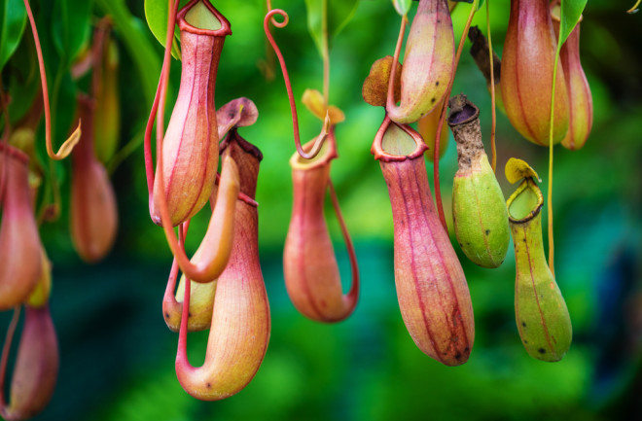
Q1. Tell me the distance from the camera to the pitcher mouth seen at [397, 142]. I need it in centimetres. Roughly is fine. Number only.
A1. 44

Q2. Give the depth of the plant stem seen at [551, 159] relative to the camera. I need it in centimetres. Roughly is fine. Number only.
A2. 42

